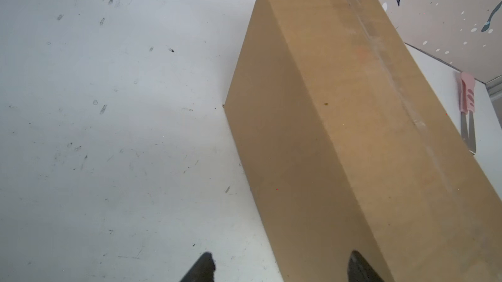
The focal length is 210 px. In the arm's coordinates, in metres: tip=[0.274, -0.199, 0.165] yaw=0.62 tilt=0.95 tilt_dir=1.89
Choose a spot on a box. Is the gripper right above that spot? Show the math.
Box: pixel (366, 176)
Where the gripper would land: (220, 251)
Offset right in the image ≈ 0.051 m
Offset up in the image ≈ 0.039 m
Image right, in the arm's axes = (cos(yaw), sin(yaw)) = (cos(0.62), sin(0.62)) = (0.814, 0.581)
Image up, in the arm's axes = (-sin(yaw), cos(yaw)) = (-0.581, 0.814)
Move = offset right × image right + offset up × image up = 0.051 × (0.814, 0.581) + 0.039 × (-0.581, 0.814) = (0.019, 0.061) m
New position = tip + move = (0.274, -0.199) + (0.019, 0.061) = (0.293, -0.138) m
Length of the move = √(0.019² + 0.061²) = 0.064 m
Lined up (within 0.02 m)? 0.064 ≥ 0.02, so no
